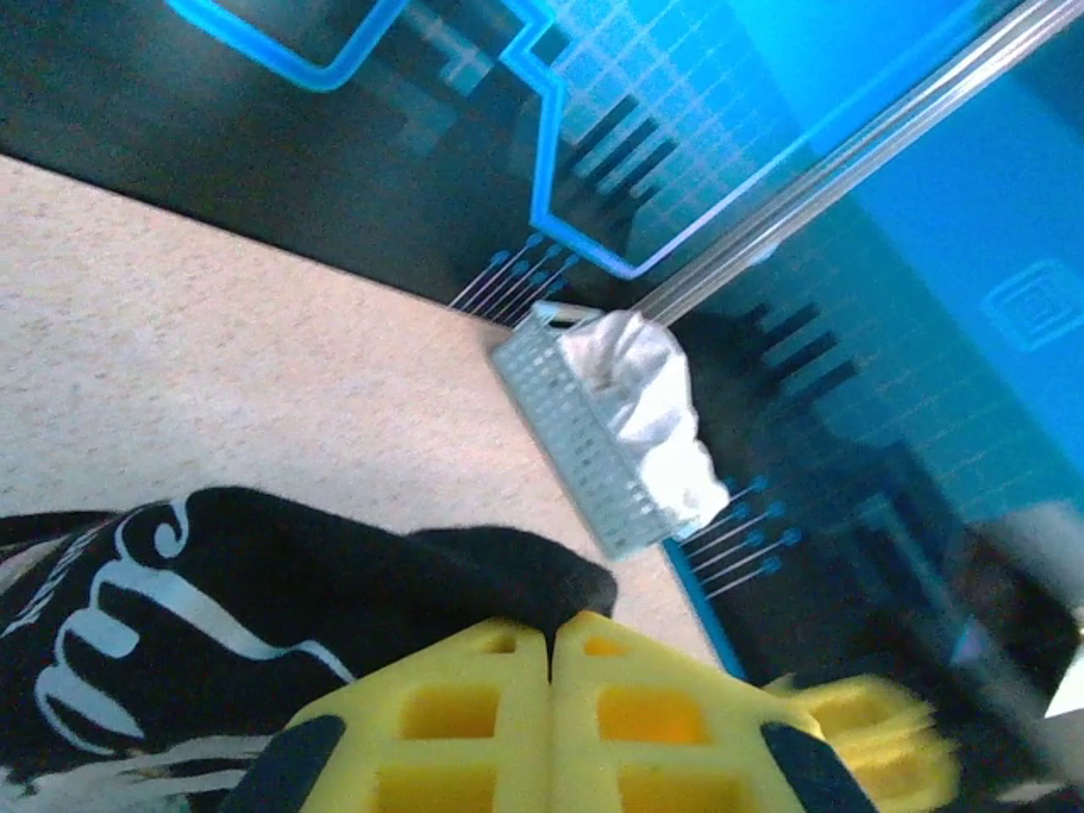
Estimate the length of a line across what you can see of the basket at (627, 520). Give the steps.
True span ≈ 27.7 cm
Edge pixels: (534, 306), (639, 549)
Span in the image = √((639 − 534)² + (549 − 306)²) = 265 px
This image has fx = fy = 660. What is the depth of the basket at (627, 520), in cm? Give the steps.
Depth = focal length × true span / span in the image = 660 × 27.7 / 265 = 69.0 cm
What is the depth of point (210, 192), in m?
0.506
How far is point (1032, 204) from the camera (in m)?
0.681
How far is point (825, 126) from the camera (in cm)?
73.7
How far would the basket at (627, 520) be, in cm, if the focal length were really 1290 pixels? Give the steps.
Depth = focal length × true span / span in the image = 1290 × 27.7 / 265 = 134.8 cm
